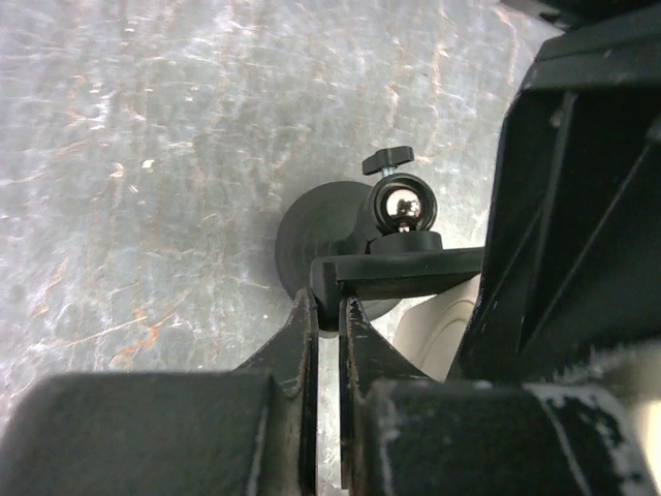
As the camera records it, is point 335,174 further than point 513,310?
Yes

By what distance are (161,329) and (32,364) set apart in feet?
0.31

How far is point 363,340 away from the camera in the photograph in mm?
98

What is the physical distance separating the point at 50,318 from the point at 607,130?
36.3cm

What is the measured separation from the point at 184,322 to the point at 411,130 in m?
0.25

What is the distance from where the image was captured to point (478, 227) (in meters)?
0.35

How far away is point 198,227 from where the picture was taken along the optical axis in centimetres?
32.6

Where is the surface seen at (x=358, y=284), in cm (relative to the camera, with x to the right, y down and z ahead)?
(0.8, 1.2, 13.7)

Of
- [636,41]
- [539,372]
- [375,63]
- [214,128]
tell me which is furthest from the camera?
[375,63]

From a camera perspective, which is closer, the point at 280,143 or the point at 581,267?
the point at 581,267

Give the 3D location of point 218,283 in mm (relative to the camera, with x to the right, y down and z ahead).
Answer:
(-94, 27, 323)

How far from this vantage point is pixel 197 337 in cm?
31.6

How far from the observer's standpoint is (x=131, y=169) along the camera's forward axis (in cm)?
32.4

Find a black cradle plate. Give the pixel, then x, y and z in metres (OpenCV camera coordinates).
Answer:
(398,271), at (0.021, 0.007, 0.136)

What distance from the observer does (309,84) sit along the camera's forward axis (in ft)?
1.15

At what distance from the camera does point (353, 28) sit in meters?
0.36

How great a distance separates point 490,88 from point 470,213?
4.74 inches

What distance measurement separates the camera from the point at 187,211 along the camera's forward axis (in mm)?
326

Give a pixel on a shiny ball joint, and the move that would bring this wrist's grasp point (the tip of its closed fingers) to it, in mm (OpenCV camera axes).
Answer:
[403,205], offset (27, -35, 6)
